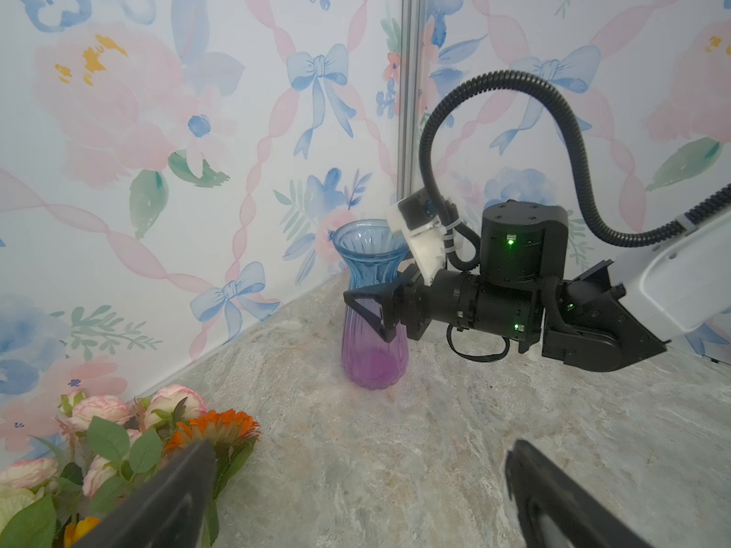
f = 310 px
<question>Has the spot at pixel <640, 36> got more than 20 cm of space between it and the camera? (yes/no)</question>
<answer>yes</answer>
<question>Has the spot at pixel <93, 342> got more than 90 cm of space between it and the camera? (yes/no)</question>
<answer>no</answer>
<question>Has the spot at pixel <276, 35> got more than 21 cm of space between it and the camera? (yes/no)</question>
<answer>yes</answer>
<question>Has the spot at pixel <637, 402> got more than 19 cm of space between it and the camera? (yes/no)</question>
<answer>yes</answer>
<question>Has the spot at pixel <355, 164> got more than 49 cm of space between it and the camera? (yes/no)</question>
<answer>yes</answer>
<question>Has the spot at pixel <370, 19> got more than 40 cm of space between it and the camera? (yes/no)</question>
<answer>yes</answer>
